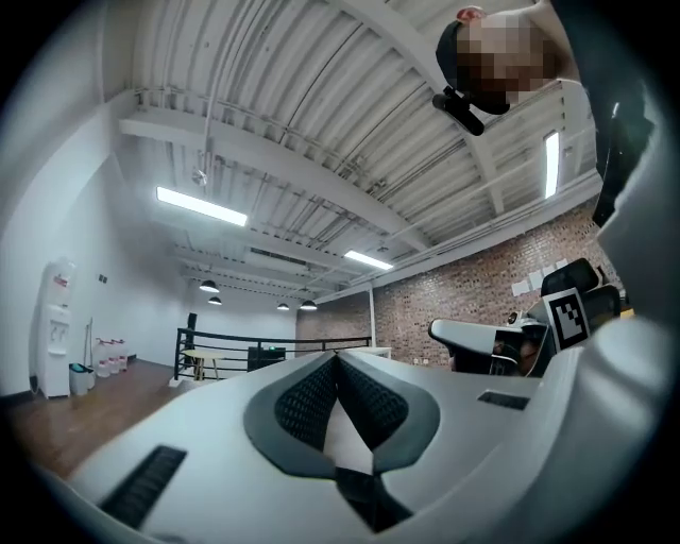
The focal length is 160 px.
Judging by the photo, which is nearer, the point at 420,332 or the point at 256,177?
the point at 256,177

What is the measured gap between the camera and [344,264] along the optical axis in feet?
13.62

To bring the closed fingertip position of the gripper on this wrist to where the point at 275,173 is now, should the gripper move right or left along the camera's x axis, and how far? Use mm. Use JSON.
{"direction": "left", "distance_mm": 648}

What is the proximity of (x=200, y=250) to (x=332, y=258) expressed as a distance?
363.2cm

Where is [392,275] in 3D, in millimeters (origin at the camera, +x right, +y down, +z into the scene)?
(1575, 250, 4277)

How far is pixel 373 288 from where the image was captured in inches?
186.20

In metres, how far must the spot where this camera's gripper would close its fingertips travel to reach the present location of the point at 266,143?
2.03

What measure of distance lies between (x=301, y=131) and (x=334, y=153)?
456 millimetres

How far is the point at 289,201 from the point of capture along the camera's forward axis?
7.732 feet

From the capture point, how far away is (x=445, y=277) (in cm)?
310.1

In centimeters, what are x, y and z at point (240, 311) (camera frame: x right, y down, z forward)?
(-358.6, 171.6, 544.3)

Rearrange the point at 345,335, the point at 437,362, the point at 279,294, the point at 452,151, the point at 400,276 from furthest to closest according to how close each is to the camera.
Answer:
1. the point at 279,294
2. the point at 345,335
3. the point at 400,276
4. the point at 437,362
5. the point at 452,151

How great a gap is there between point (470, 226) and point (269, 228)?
4246mm

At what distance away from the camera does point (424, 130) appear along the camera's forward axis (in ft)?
4.29

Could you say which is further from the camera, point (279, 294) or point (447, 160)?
point (279, 294)

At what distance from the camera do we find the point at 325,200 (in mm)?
2367

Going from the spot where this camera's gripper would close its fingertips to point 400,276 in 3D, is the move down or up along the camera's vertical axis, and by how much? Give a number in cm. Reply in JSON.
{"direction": "down", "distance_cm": 21.6}

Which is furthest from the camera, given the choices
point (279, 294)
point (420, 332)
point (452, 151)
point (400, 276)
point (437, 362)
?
point (279, 294)

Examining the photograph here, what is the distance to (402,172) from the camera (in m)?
1.89

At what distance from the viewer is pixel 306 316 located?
275.03 inches

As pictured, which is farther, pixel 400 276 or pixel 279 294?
pixel 279 294

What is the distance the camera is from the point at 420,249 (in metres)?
3.12

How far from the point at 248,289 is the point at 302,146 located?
559.3 centimetres

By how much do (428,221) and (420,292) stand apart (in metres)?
1.67

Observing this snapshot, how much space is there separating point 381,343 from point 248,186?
4554mm

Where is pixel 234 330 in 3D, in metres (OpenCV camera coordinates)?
(-3.762, 2.401, 5.160)

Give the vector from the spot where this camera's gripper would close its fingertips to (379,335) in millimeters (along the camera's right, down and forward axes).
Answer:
(1205, 1829, 3997)
